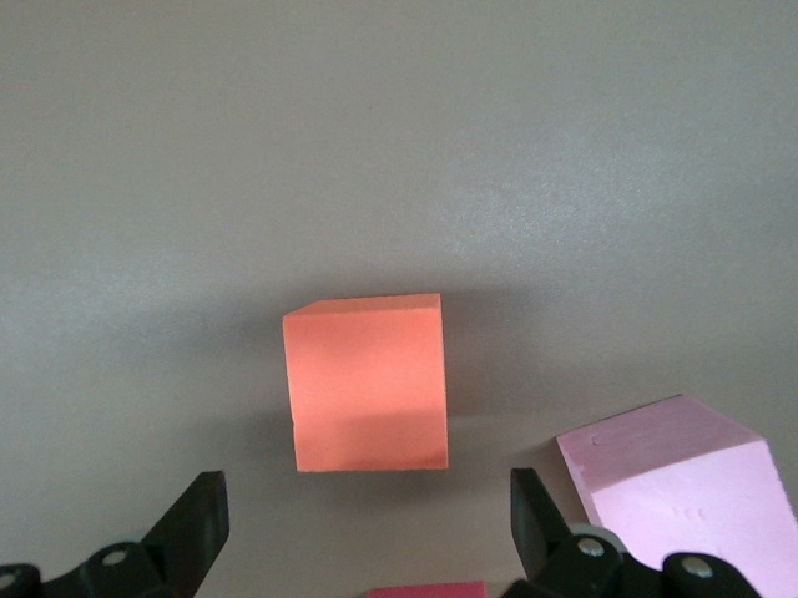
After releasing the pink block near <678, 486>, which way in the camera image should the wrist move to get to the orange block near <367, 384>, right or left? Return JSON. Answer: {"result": "left"}
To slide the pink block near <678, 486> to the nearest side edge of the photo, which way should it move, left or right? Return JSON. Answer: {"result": "right"}
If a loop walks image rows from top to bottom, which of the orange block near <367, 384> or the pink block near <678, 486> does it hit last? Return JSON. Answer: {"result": "the pink block"}
